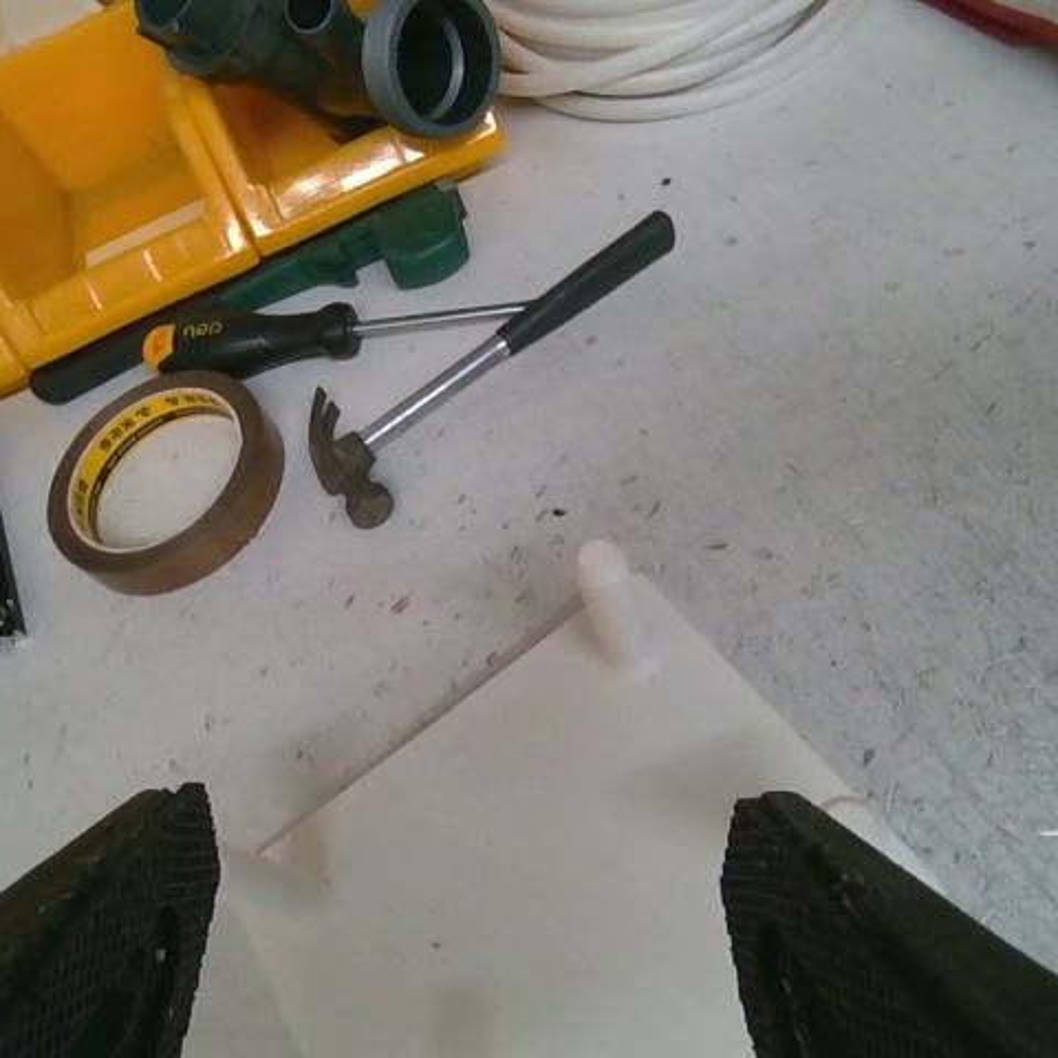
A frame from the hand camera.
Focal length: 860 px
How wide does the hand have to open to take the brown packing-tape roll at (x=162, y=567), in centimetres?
approximately 9.4 cm
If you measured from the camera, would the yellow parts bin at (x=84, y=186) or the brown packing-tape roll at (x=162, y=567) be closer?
the brown packing-tape roll
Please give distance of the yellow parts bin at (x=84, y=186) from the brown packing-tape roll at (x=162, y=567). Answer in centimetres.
approximately 29.6 cm
